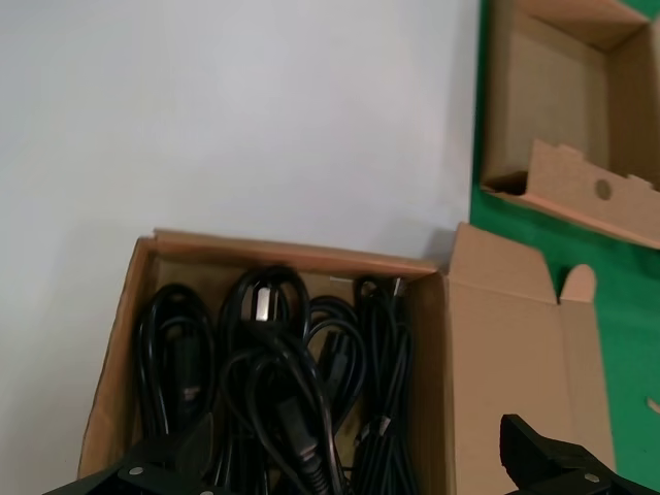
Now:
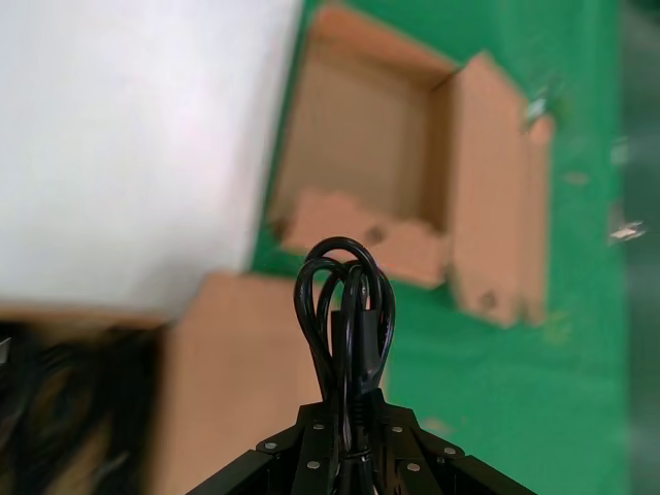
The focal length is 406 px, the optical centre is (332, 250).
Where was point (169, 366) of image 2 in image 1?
[439, 319]
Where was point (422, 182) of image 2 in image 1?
[611, 144]
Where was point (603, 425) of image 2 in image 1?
out of view
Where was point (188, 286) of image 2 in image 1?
[418, 245]
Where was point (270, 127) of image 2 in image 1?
[471, 86]
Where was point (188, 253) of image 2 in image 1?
[415, 211]
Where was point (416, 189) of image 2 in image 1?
[605, 152]
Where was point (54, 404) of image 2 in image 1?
[321, 360]
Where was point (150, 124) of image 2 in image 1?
[368, 82]
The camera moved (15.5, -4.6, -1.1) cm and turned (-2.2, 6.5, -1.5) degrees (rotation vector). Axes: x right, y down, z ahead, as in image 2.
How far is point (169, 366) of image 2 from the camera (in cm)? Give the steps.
In image 1: (439, 319)
Lens distortion: small
Without the rotation = (439, 319) rotated by (2.2, -6.5, 1.5) degrees = (389, 304)
Disparity in x = 389 - 169 = 220 px
Pixels from centre = 389 - 332 = 57 px
Depth = (focal length × move right - pixels from centre × move ahead) / disparity = (406 × 15.5 - 57 × (-1.1)) / 220 = (6293 - (-62.7)) / 220 = 6355.7 / 220 = 28.9 cm
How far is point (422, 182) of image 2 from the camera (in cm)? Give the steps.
In image 1: (611, 144)
Lens distortion: small
Without the rotation = (611, 144) rotated by (2.2, -6.5, 1.5) degrees = (553, 141)
Disparity in x = 553 - 422 = 131 px
Pixels from centre = 553 - 332 = 221 px
Depth = (focal length × move right - pixels from centre × move ahead) / disparity = (406 × 15.5 - 221 × (-1.1)) / 131 = (6293 - (-243.1)) / 131 = 6536.1 / 131 = 49.9 cm
